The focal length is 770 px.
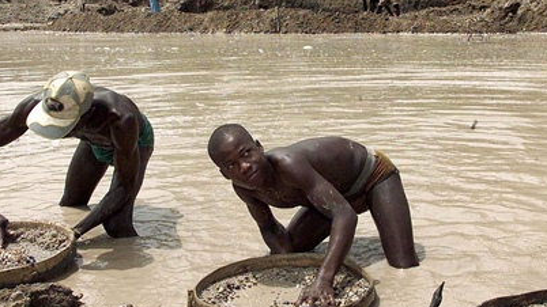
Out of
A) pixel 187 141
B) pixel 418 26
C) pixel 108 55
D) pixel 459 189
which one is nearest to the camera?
pixel 459 189

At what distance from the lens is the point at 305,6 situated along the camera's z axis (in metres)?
23.1

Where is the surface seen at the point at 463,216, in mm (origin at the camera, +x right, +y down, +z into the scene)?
(1123, 374, 4499)

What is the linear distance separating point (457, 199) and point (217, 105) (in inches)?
164

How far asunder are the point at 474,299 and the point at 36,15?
85.5 feet

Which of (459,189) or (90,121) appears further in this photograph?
(459,189)

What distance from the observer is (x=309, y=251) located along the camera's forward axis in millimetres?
4047

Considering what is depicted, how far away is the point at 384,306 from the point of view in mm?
3333

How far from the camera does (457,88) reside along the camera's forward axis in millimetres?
9082

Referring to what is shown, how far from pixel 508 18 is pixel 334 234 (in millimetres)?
16035

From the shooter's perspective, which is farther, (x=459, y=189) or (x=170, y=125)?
(x=170, y=125)

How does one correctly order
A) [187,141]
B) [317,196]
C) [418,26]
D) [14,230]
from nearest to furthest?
[317,196]
[14,230]
[187,141]
[418,26]

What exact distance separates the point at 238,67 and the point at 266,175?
8892 mm

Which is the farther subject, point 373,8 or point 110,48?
point 373,8

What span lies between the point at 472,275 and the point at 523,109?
4.31m

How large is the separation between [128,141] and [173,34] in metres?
17.7

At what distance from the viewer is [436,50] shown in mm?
13847

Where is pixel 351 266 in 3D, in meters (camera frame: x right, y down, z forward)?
(0.36, 0.52, 3.49)

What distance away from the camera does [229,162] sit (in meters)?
3.44

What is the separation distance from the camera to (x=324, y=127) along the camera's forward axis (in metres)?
7.07

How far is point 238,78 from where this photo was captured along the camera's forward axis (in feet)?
35.5

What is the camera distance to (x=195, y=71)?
11829 millimetres

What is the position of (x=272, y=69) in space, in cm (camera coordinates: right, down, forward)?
(-1, -126, 1169)
